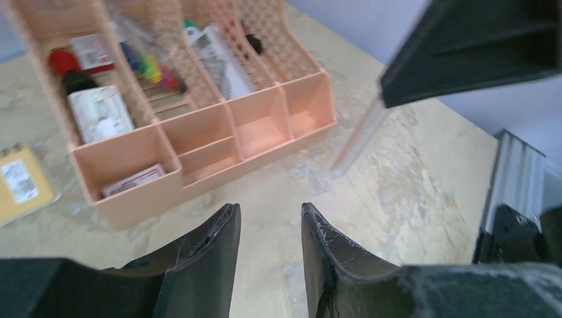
Query: Sideways adjustment for the orange notepad (mm)? Return JSON. Count left as positive.
Result: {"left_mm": 275}
Query: How far is the orange notepad beyond where the jaws currently end, along the gripper axis (mm)? Return JSON.
Result: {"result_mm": 101}
